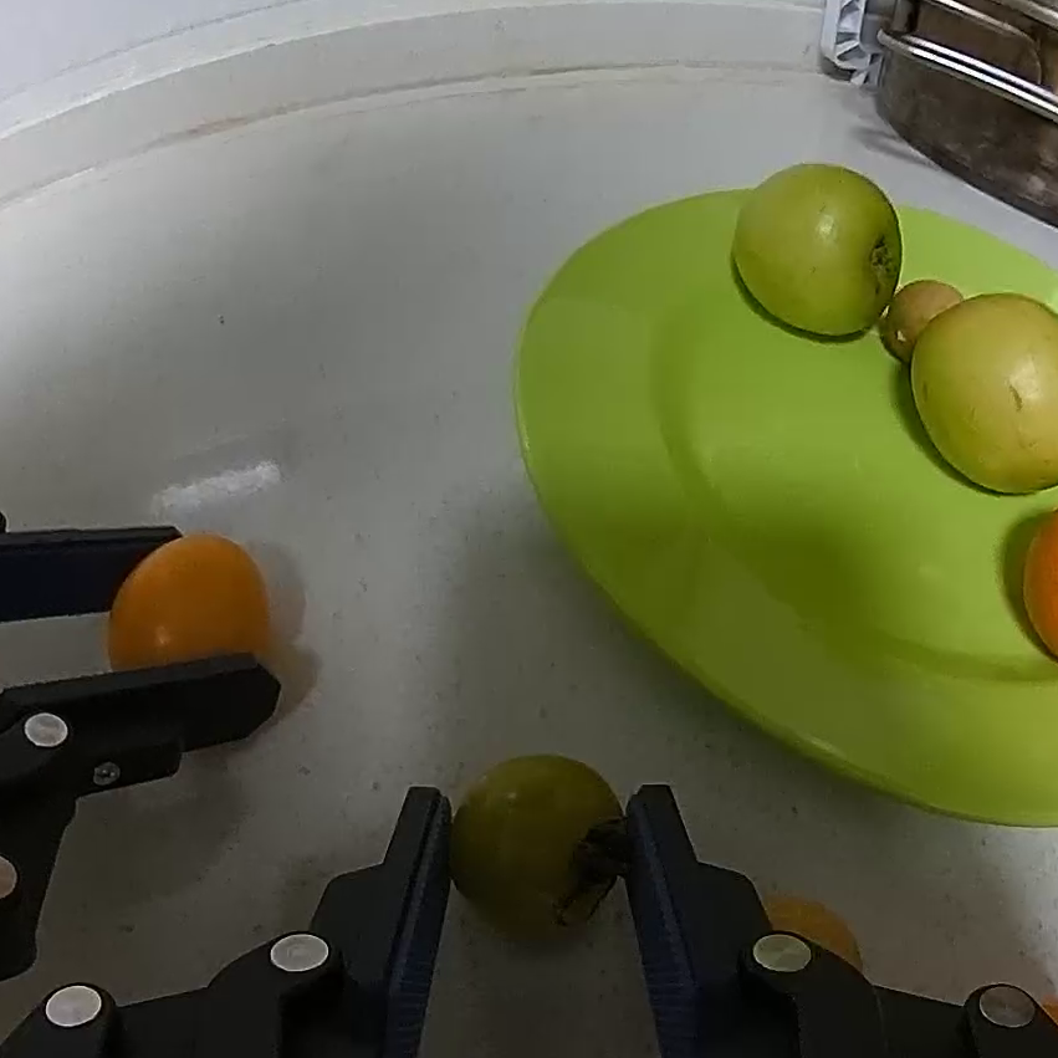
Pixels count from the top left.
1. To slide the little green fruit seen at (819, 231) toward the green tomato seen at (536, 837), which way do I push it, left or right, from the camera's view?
left
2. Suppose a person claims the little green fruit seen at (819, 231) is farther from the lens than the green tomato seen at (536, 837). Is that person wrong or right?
right
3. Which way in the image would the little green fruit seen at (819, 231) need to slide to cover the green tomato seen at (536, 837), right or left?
left
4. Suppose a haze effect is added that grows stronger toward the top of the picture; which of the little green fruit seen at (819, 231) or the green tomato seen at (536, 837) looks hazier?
the little green fruit
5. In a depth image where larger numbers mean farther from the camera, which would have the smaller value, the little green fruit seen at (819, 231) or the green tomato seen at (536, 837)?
the green tomato
